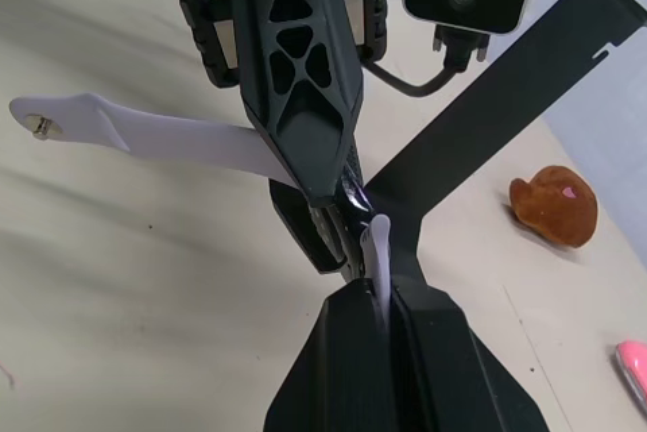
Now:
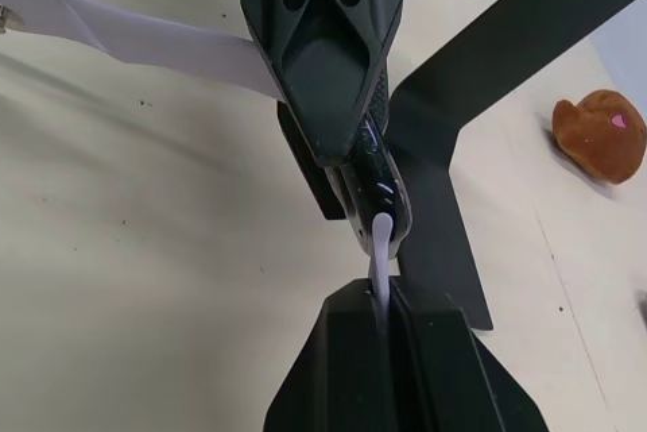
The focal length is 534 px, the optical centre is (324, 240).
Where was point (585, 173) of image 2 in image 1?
[546, 241]
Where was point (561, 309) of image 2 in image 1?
[532, 370]
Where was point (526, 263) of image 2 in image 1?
[495, 330]
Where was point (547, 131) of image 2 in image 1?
[507, 206]
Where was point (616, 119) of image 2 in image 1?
[566, 191]
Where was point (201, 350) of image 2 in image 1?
[212, 431]
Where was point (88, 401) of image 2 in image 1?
out of view
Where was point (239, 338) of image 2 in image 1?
[242, 419]
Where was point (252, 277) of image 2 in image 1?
[250, 365]
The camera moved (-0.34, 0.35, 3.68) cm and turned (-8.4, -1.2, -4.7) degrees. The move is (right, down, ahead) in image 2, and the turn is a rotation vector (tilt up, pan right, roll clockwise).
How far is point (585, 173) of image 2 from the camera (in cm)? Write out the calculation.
Match in image 1: (546, 241)
Lens distortion: small
Corrected for the turn = (546, 241) rotated by (8.4, 1.2, 4.7) degrees = (563, 181)
Disparity in x = 563 - 585 = -22 px
Pixels from centre = 563 - 324 = 239 px
Depth = (focal length * move right - pixels from centre * move ahead) / disparity = (534 * (-0.34) - 239 * 3.68) / (-22) = (-181.56 - 879.52) / (-22) = -1061.08 / (-22) = 48.2 cm
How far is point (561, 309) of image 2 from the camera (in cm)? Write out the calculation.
Match in image 1: (532, 370)
Lens distortion: small
Corrected for the turn = (532, 370) rotated by (8.4, 1.2, 4.7) degrees = (531, 307)
Disparity in x = 531 - 561 = -30 px
Pixels from centre = 531 - 324 = 207 px
Depth = (focal length * move right - pixels from centre * move ahead) / disparity = (534 * (-0.34) - 207 * 3.68) / (-30) = (-181.56 - 761.76) / (-30) = -943.32 / (-30) = 31.4 cm
